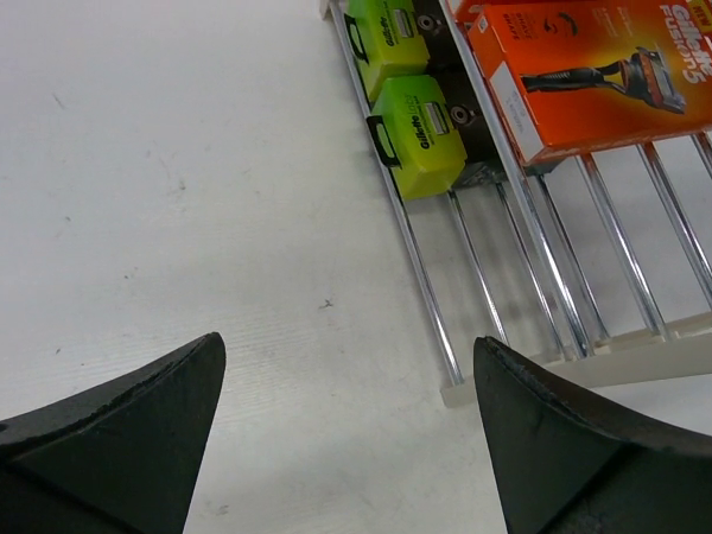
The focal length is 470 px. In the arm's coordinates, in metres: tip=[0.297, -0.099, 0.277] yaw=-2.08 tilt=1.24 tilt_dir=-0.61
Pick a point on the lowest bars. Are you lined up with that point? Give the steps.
Lowest bars: pixel (424, 285)
Spot straight below the gripper: (278, 410)
Error right in the picture ≈ 0.124 m
Error up in the picture ≈ 0.117 m
Picture right, in the arm's axes = (cos(yaw), sin(yaw)) = (cos(-2.08), sin(-2.08)) = (-0.487, -0.873)
Picture up, in the arm's axes = (-sin(yaw), cos(yaw)) = (0.873, -0.487)
Move = error right × picture right + error up × picture up = 0.124 × (-0.487, -0.873) + 0.117 × (0.873, -0.487) = (0.042, -0.165) m
Target = tip + move = (0.297, -0.099) + (0.042, -0.165) = (0.339, -0.264) m
Length of the move = √(0.042² + (-0.165)²) = 0.170 m
Lined up (within 0.02 m)? 0.170 ≥ 0.02, so no
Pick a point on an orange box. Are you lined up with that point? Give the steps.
Orange box: pixel (606, 72)
Spot straight below the gripper: (278, 410)
Error right in the picture ≈ 0.170 m
Error up in the picture ≈ 0.194 m
Picture right, in the arm's axes = (cos(yaw), sin(yaw)) = (cos(-2.08), sin(-2.08)) = (-0.487, -0.873)
Picture up, in the arm's axes = (-sin(yaw), cos(yaw)) = (0.873, -0.487)
Move = error right × picture right + error up × picture up = 0.170 × (-0.487, -0.873) + 0.194 × (0.873, -0.487) = (0.087, -0.243) m
Target = tip + move = (0.297, -0.099) + (0.087, -0.243) = (0.384, -0.342) m
Length of the move = √(0.087² + (-0.243)²) = 0.258 m
Lined up (within 0.02 m)? 0.258 ≥ 0.02, so no
